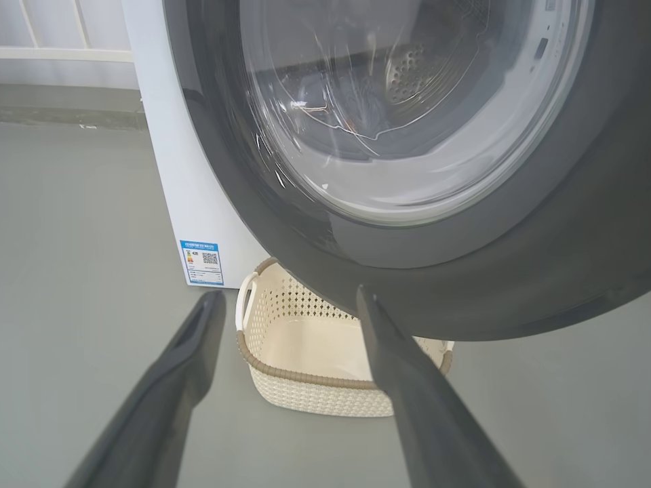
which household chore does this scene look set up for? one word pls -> laundry
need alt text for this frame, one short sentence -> A gripper reaches toward a cream basket on the floor below an open round appliance door.
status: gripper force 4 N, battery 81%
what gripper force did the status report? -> 4 N
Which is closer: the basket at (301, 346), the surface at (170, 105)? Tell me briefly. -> Going with the surface at (170, 105).
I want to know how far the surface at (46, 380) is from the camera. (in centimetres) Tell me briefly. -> Estimated at 46.3 centimetres.
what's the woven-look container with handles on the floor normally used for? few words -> holding or carrying laundry
